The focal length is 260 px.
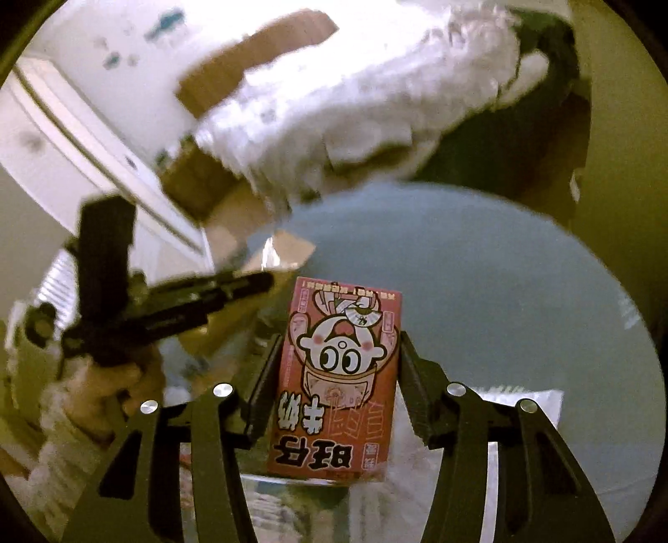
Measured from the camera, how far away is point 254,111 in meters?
1.26

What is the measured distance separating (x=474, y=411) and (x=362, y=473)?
53 millimetres

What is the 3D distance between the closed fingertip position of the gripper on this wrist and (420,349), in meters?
0.07

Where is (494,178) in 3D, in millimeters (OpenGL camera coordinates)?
(381, 243, -504)

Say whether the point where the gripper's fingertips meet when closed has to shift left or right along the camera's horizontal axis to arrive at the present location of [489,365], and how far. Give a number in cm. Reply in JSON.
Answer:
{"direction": "right", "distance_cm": 9.6}

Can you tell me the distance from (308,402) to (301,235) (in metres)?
0.20

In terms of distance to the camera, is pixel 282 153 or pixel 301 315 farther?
pixel 282 153

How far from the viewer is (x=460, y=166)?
0.46 metres

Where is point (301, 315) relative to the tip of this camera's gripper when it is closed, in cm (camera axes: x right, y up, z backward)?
(-1.6, 2.1, 2.2)

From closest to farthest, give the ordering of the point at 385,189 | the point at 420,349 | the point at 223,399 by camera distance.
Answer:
the point at 223,399 → the point at 420,349 → the point at 385,189

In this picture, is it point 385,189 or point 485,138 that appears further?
point 485,138

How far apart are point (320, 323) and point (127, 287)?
0.15 m

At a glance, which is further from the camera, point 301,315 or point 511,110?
point 511,110

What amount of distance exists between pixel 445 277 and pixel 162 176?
2108 mm

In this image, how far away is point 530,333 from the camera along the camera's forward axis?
0.13 m

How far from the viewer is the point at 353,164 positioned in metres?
0.42

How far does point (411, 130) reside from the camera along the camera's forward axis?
1.416 feet

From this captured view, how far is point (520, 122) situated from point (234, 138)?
1255 mm

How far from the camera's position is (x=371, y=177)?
435 mm

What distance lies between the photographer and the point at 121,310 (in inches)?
4.96

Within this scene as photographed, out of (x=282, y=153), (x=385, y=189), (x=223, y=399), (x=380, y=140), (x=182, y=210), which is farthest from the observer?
(x=182, y=210)

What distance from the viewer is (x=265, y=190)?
1.864ft

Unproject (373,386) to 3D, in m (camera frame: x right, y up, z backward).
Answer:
(0.015, -0.044, -0.098)

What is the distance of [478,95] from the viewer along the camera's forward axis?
17.19 inches

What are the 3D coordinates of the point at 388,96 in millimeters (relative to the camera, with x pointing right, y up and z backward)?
(110, 377, -429)

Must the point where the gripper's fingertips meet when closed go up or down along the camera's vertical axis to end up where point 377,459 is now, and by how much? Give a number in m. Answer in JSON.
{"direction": "down", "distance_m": 0.038}

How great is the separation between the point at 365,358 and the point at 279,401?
0.127ft
